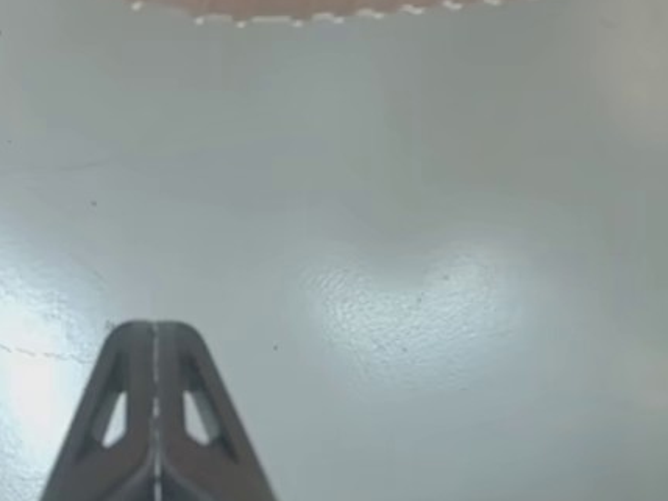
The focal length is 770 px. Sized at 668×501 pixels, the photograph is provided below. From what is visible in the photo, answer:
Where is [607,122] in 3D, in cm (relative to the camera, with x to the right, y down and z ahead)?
(10.2, -4.9, 32.3)

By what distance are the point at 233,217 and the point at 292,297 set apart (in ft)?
0.127

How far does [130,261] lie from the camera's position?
0.889 ft

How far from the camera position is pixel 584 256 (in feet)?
1.089

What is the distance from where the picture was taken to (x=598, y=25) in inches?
12.38

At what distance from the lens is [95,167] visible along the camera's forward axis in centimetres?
26.1

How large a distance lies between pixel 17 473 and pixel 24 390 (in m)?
0.034

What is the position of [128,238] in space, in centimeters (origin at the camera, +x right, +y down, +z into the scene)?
(-7.4, -0.5, 26.9)

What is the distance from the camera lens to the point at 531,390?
33.7 centimetres

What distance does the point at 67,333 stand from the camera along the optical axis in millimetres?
268

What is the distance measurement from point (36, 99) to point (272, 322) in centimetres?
11.9

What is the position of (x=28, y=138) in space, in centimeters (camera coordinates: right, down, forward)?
(-10.5, -4.0, 25.2)

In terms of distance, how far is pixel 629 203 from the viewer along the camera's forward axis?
334 millimetres

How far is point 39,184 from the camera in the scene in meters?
0.256

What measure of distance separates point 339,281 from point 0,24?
6.04 inches

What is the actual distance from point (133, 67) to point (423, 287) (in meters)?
0.139

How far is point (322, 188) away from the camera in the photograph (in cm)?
29.0

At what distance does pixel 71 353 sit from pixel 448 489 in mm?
169
